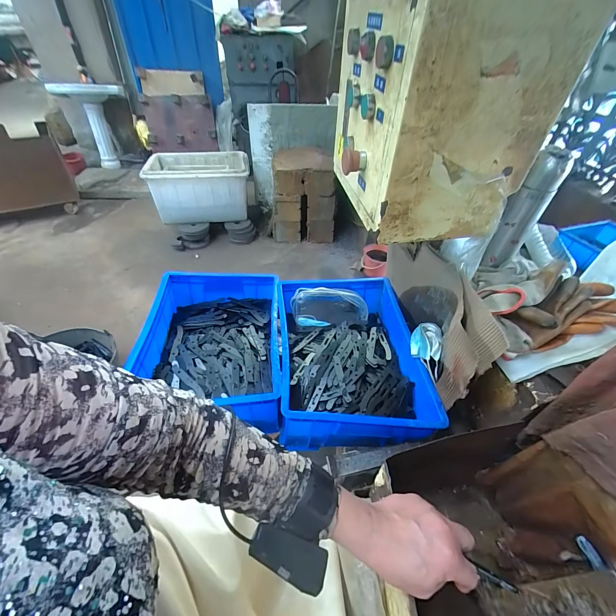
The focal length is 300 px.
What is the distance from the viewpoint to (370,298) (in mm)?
858

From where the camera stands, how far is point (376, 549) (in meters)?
0.294

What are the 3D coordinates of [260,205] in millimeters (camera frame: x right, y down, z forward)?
(-416, -904, 2621)

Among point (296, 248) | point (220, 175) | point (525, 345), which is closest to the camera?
point (525, 345)

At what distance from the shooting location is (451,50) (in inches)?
12.10

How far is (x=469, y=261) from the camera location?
0.514 m

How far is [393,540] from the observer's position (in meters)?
0.297

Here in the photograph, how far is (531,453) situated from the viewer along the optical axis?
0.417 m

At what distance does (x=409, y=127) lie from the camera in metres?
0.349

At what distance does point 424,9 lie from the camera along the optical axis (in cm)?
28.9

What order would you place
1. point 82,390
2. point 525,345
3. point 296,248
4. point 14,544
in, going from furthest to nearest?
point 296,248
point 525,345
point 82,390
point 14,544

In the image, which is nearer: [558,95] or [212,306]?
[558,95]

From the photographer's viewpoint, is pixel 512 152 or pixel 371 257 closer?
pixel 512 152

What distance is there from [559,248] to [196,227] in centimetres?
210.9

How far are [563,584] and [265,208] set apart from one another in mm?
2599

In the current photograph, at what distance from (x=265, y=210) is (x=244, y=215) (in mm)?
332

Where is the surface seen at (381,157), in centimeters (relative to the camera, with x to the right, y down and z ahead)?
(10.3, -21.2, 41.9)

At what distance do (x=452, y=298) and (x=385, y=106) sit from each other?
34.8 centimetres

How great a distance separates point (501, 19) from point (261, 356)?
65.3cm

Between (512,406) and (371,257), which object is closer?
(512,406)

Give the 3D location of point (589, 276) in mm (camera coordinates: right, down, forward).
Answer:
(529, -58, 560)

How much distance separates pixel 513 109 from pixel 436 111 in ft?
0.321

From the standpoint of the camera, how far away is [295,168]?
207.1cm
